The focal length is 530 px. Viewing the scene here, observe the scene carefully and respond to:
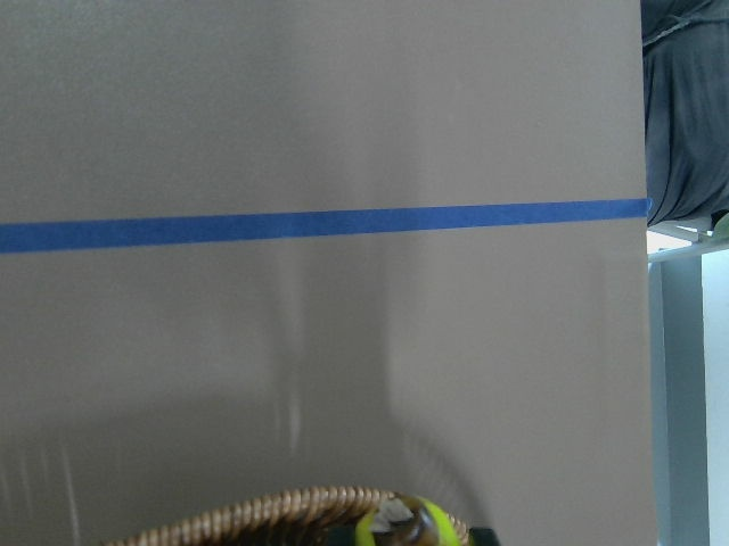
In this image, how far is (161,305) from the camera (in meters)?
0.198

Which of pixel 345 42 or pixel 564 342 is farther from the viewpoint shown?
pixel 564 342

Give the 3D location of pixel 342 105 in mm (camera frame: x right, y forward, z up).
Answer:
(-9, 222, 70)

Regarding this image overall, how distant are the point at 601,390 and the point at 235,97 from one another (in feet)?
0.777

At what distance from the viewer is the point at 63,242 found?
0.185m

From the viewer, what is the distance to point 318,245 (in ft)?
0.722

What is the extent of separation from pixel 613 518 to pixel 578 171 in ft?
0.633

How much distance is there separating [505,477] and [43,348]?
21.3cm

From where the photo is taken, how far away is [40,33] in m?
0.180

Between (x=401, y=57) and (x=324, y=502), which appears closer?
(x=324, y=502)

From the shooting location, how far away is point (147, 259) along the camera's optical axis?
0.195 meters

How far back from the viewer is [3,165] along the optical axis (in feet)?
0.581

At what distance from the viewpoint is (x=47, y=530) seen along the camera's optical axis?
0.186m

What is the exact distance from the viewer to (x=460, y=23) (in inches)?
9.52

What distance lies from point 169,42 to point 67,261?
88mm

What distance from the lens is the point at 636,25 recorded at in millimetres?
283

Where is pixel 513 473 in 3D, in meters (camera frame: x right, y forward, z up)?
(0.075, 0.264, -0.102)

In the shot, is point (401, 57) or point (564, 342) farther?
point (564, 342)

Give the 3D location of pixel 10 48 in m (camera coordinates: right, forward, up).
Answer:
(-0.120, 0.177, 0.076)

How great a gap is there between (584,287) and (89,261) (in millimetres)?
232

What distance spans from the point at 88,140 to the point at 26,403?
9.5cm

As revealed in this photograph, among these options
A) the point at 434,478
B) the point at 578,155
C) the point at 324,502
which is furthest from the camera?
the point at 578,155

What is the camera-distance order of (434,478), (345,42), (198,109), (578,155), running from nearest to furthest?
(198,109) → (345,42) → (434,478) → (578,155)
